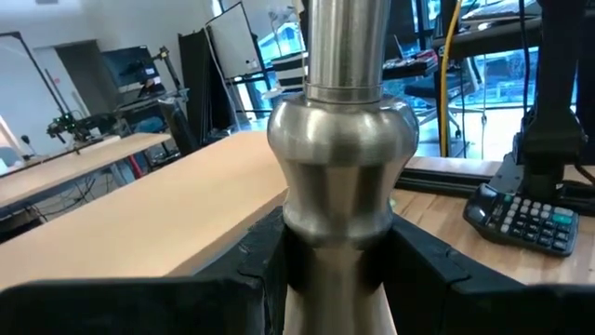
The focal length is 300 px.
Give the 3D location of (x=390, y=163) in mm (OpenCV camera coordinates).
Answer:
(22, -2, 75)

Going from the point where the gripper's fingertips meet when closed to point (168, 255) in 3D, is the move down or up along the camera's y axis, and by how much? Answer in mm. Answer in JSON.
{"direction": "down", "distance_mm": 155}

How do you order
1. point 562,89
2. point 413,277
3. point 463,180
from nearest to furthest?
point 413,277, point 562,89, point 463,180

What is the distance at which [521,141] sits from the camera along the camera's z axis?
1.696 feet

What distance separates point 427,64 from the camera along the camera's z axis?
77.61 inches

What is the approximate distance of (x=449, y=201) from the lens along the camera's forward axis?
2.129ft

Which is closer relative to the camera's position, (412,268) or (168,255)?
(412,268)

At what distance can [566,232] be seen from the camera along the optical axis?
1.514 ft

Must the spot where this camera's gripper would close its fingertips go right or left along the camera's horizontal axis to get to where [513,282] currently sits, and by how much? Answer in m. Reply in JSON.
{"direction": "right", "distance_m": 0.031}

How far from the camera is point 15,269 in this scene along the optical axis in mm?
754

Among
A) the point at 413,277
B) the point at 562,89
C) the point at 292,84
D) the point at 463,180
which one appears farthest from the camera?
the point at 292,84

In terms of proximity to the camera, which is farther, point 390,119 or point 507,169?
point 507,169

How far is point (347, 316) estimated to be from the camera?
8.7 cm

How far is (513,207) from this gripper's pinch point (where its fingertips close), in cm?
55.2

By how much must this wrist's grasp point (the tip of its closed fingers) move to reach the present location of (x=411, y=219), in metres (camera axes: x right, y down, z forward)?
(0.221, 0.084, 0.515)

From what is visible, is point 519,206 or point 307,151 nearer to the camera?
point 307,151

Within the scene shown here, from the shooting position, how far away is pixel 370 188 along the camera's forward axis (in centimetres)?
7.8

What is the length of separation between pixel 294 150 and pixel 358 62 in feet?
0.086

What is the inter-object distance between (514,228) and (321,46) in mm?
555

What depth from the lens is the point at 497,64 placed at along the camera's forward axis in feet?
10.207

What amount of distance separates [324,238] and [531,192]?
61.4 centimetres

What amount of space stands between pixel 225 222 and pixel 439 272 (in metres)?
0.641

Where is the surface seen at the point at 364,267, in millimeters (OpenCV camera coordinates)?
(18, 27, 84)

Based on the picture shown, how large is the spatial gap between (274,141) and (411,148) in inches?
1.42

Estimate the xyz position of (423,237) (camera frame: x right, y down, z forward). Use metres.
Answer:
(0.032, 0.018, 0.079)

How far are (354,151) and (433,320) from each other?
40 millimetres

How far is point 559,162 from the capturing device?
494mm
